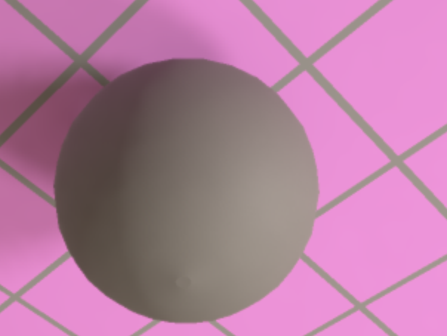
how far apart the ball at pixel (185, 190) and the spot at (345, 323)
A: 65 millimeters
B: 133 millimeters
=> B: 133 millimeters
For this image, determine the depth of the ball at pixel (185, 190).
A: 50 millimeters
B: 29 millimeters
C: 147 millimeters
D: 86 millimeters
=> C: 147 millimeters
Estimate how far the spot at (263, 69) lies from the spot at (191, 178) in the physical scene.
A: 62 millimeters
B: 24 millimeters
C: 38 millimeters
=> A: 62 millimeters
